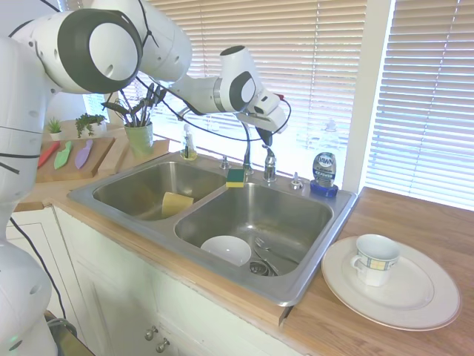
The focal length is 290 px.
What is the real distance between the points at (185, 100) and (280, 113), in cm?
26.3
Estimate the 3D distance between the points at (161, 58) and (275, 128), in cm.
41.5
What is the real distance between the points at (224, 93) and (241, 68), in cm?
8.4
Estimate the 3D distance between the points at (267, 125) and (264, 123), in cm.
1.5
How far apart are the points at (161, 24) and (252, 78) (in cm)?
30.7
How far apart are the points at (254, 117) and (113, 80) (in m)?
0.548
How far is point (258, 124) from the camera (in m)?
0.886
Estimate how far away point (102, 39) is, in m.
0.346
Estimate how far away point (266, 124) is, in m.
0.847
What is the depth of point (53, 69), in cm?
37.3
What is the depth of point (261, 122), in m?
0.863
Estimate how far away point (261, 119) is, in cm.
85.6
